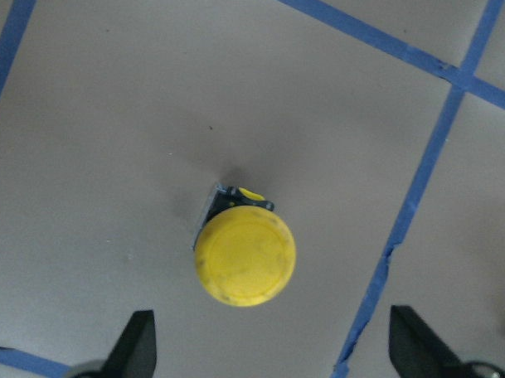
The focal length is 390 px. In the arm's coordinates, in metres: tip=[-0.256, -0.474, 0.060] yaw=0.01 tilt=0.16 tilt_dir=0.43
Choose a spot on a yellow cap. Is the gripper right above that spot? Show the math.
Yellow cap: pixel (245, 257)
Where the gripper would land: (246, 273)
Offset right in the image ≈ -0.011 m
Offset up in the image ≈ 0.027 m
Image right, in the arm's axes = (cos(yaw), sin(yaw)) = (cos(0.01), sin(0.01)) = (1.000, 0.010)
Image up, in the arm's axes = (-sin(yaw), cos(yaw)) = (-0.010, 1.000)
Move = offset right · image right + offset up · image up = -0.011 · (1.000, 0.010) + 0.027 · (-0.010, 1.000) = (-0.011, 0.027) m
New position = tip + move = (-0.256, -0.474) + (-0.011, 0.027) = (-0.267, -0.447) m
Length of the move = √((-0.011)² + 0.027²) = 0.029 m
Lined up (within 0.02 m)? 0.029 ≥ 0.02, so no
